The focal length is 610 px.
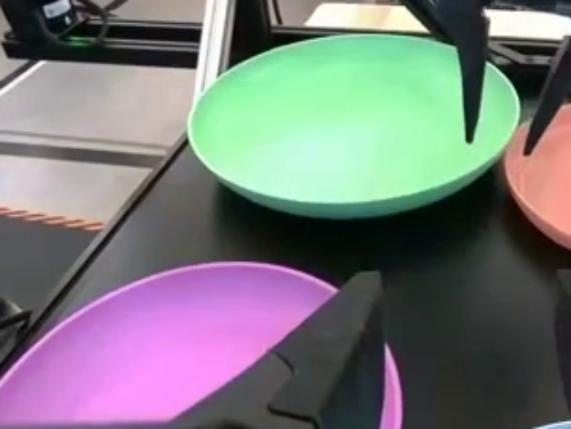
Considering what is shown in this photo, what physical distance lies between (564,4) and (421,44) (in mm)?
266

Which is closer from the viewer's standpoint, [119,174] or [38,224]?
[38,224]

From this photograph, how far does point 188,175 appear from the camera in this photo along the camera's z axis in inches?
19.32

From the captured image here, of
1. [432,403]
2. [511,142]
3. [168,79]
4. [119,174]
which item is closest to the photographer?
[432,403]

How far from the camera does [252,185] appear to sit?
17.58 inches

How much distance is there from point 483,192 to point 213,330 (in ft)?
0.68

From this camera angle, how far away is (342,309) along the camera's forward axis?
8.9 cm

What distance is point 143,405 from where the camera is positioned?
1.065 ft

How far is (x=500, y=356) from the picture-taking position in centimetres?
31.1

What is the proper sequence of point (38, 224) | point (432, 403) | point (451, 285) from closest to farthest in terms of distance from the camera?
point (432, 403) < point (451, 285) < point (38, 224)

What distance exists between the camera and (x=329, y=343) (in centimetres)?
7.7

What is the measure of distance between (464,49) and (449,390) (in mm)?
179

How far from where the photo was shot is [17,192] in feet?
6.88

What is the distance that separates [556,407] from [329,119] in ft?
1.00

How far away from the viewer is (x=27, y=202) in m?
2.05

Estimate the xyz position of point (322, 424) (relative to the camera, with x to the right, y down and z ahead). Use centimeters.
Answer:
(0.4, 2.1, 6.2)

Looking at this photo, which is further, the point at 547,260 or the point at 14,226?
the point at 14,226

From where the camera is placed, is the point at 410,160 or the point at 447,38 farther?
the point at 447,38

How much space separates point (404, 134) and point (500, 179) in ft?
0.30

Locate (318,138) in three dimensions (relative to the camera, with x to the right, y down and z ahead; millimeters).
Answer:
(28, -61, 495)

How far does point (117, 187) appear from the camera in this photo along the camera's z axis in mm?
2048

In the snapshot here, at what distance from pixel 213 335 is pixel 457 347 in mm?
134

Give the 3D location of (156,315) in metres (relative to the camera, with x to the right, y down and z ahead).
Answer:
(-0.068, 0.055, 0.355)
